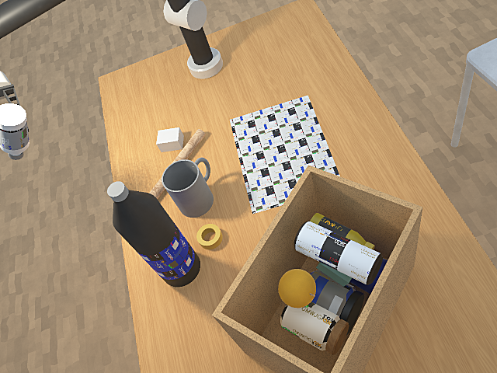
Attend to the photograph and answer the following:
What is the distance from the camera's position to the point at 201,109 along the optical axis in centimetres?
126.9

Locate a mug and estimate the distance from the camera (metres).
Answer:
(192,196), 1.017 metres

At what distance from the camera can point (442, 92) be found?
2.06m

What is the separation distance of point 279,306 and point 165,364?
0.24m

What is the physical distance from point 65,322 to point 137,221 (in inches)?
50.07

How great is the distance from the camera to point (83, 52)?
282.6 centimetres

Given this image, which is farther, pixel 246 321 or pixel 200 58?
pixel 200 58

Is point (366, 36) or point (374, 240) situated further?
point (366, 36)

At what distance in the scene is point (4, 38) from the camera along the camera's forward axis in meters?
3.12

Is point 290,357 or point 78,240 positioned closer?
point 290,357

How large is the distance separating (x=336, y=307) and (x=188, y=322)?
12.27 inches

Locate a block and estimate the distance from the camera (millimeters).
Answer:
(170, 140), 1183 millimeters

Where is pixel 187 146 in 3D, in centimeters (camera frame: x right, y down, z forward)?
(-15.1, -9.9, 117.2)

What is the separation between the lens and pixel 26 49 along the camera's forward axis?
2.98 m

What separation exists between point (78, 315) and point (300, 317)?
1.35 meters

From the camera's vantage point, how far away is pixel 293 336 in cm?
88.0

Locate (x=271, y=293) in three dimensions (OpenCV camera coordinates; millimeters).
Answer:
(41, 193, 859)

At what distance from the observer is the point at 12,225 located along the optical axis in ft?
7.20

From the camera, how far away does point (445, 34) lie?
2.24 metres
